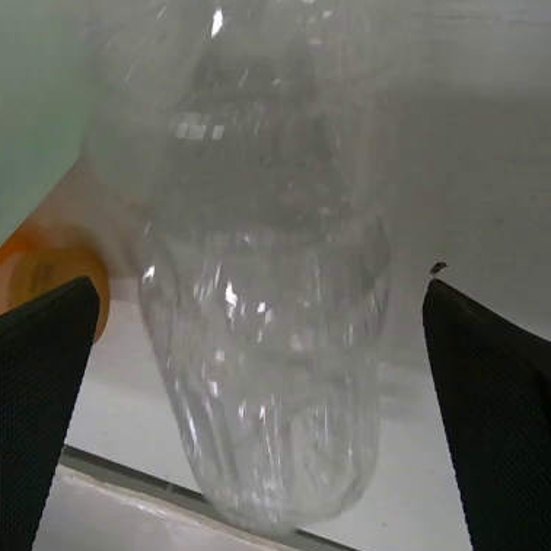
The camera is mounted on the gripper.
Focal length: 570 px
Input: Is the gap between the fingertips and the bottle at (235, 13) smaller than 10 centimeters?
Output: Yes.
